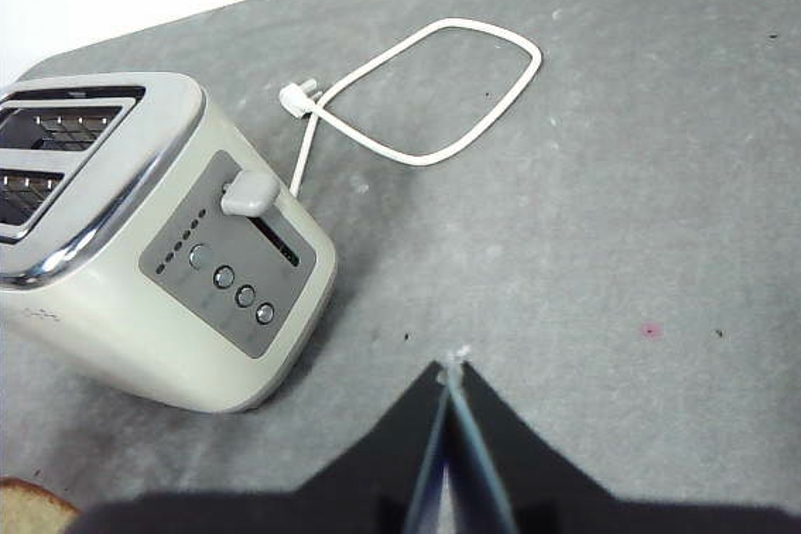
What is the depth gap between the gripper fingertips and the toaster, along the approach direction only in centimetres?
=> 19.5
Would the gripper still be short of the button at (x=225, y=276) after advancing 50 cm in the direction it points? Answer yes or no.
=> no
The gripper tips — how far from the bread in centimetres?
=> 42.2
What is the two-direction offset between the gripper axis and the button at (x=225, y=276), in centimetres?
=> 13.5 to the left / 7.5 down
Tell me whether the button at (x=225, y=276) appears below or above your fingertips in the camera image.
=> above
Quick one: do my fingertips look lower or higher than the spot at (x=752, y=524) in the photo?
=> higher
